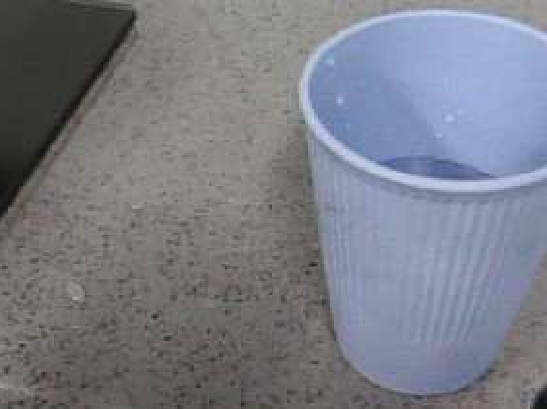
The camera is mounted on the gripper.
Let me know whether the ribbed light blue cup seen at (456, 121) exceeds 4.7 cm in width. yes
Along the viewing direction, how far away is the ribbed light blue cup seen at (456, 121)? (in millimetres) about 307 mm
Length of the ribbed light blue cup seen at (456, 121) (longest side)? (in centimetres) about 11.6 cm
